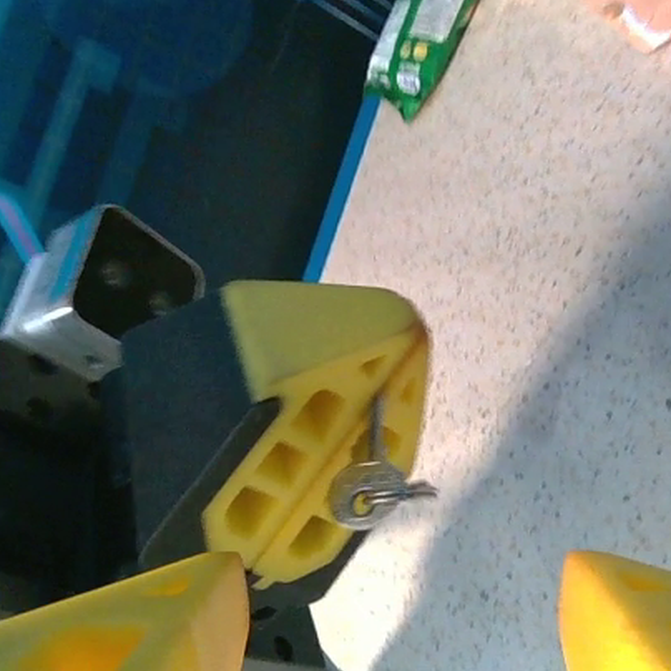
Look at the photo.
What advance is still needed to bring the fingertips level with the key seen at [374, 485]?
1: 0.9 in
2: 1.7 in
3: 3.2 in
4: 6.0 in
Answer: 2
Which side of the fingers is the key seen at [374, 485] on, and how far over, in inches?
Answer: 0.2 in to the left
